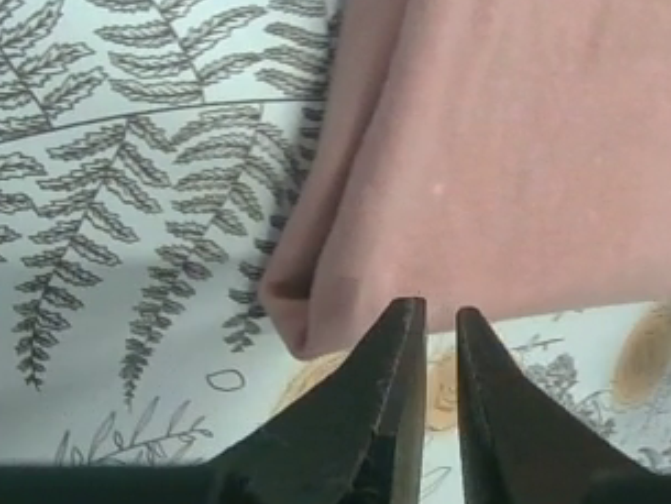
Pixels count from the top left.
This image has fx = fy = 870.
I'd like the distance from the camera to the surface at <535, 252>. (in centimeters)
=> From the lens, the surface at <535, 252> is about 21.0 cm away.
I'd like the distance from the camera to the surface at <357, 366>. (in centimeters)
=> From the lens, the surface at <357, 366> is about 11.1 cm away.
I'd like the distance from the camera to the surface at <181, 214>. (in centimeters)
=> From the lens, the surface at <181, 214> is about 14.9 cm away.
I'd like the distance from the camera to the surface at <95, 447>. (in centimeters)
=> From the lens, the surface at <95, 447> is about 15.7 cm away.
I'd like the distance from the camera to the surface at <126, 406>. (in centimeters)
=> From the lens, the surface at <126, 406> is about 15.7 cm away.
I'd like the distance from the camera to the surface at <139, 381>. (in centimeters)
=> From the lens, the surface at <139, 381> is about 15.7 cm away.
